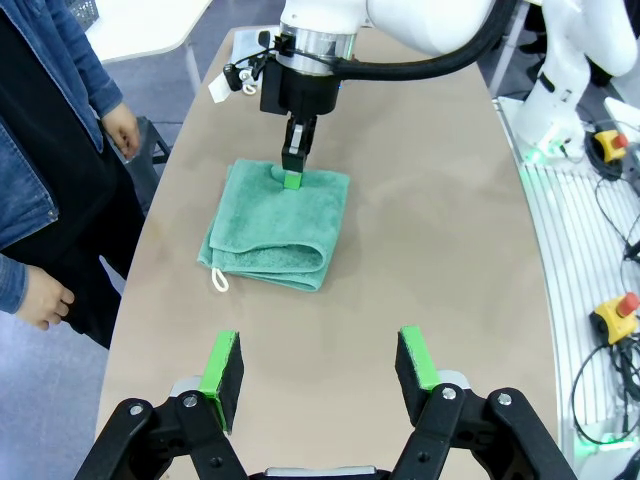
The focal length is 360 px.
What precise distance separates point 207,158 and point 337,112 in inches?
9.46

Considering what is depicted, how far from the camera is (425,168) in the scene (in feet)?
1.819

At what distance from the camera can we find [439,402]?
9.5 cm

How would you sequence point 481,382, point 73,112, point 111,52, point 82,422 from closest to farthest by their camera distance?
point 481,382
point 73,112
point 111,52
point 82,422

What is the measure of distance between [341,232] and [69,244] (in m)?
0.446

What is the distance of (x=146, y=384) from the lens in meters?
0.396

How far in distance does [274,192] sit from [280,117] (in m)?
0.182

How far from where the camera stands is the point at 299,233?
466mm

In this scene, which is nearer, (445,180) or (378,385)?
(378,385)

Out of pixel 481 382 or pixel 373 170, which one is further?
pixel 373 170

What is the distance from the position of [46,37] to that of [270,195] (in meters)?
0.427

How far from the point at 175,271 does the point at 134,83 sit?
2265 millimetres

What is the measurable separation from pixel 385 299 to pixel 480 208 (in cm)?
21.7

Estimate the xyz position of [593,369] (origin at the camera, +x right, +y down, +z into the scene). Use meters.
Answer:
(0.523, 0.234, 0.522)

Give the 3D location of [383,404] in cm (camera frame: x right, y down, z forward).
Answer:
(7.5, 18.2, 38.9)

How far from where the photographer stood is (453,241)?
49.2 centimetres

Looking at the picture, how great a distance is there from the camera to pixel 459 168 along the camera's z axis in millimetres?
557

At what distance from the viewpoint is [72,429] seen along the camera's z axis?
110.3 cm

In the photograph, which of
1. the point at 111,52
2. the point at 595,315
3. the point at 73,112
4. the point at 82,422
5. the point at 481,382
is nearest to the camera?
the point at 481,382

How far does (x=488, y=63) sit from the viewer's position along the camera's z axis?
2151 mm

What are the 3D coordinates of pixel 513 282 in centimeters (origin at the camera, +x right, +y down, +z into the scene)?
(27.4, 5.1, 46.0)

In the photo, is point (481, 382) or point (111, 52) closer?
point (481, 382)

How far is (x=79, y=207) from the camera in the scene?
0.495 metres
